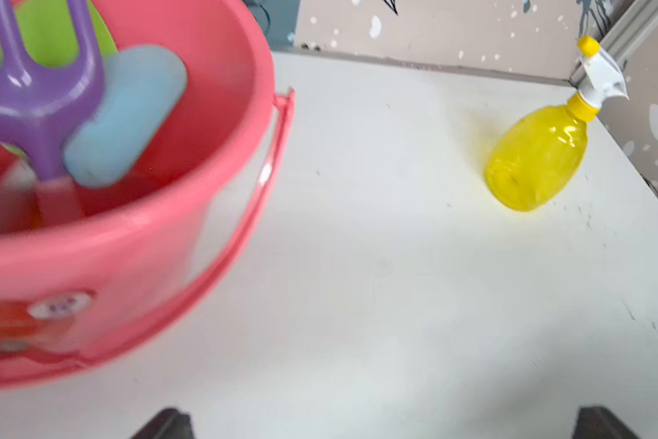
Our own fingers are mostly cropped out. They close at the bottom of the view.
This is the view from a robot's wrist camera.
| distance from fingertips to the yellow plastic spray bottle | 16 inches |
| the pink bucket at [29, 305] horizontal offset from tool tip | 5 inches to the left |
